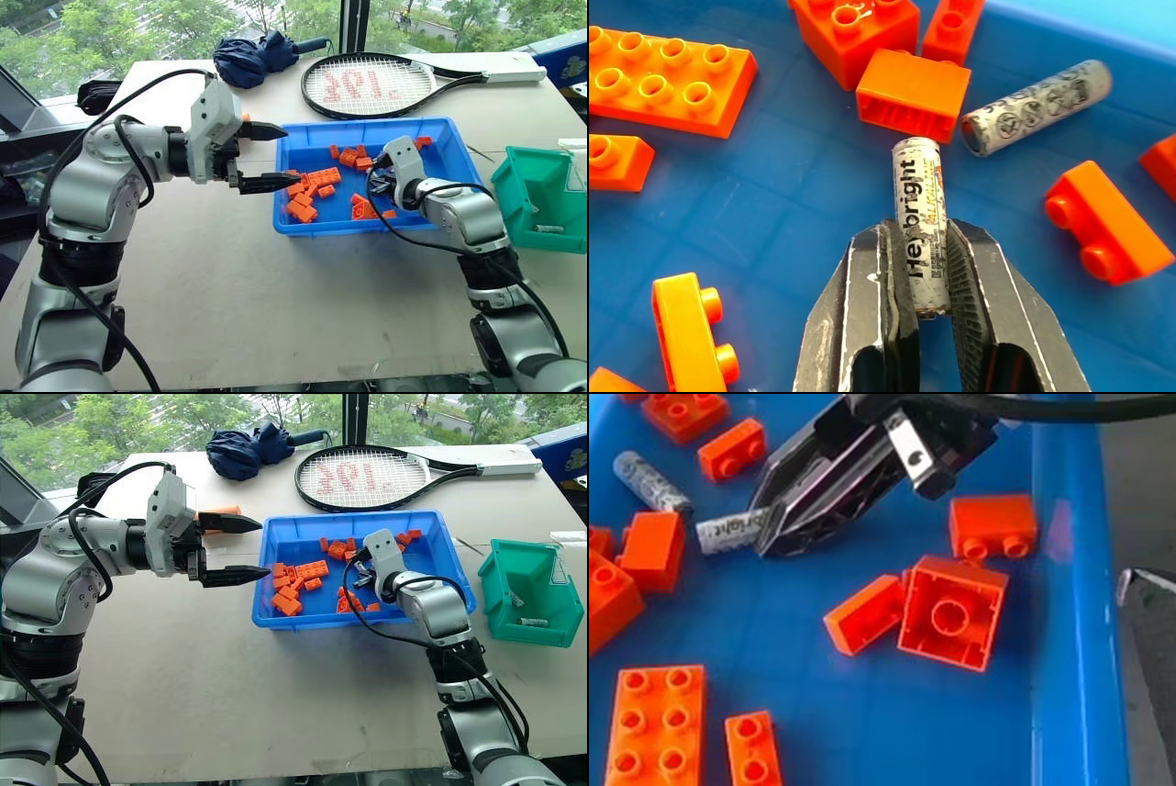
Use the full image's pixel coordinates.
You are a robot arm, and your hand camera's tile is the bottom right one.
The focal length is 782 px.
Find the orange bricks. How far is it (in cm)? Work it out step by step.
Position in the image: (659, 747)
Edge pixels: (608, 747), (701, 757)
Span in the image = sqrt((701 - 608)**2 + (757 - 747)**2) = 94 px
Physical span ~ 3.1 cm
Depth = focal length * physical span / span in the image = 782 * 3.1 / 94 = 25.8 cm
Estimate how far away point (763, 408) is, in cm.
36.2
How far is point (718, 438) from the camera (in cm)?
33.4
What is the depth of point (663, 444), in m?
0.354
